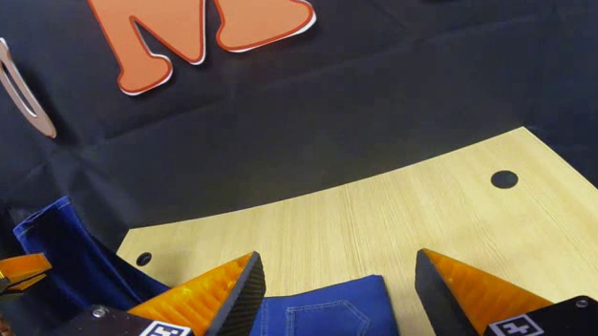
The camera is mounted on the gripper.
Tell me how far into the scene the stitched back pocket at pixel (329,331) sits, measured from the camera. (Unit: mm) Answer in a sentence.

The z-distance from the camera to the stitched back pocket at pixel (329,331) is 364 mm.

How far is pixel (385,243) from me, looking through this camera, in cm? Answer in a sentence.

From where the picture was taken, pixel (385,243) is about 47.8 cm away.

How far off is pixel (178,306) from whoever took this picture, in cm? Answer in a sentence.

Pixel (178,306) lies at roughly 10.3 cm from the camera.

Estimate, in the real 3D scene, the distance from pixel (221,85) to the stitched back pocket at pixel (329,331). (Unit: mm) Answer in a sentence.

The estimated distance from the stitched back pocket at pixel (329,331) to pixel (221,85) is 438 mm.

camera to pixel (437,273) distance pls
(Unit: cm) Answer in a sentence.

Along the camera's viewing axis, pixel (437,273) is 12.0 cm out.

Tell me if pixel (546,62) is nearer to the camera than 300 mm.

No

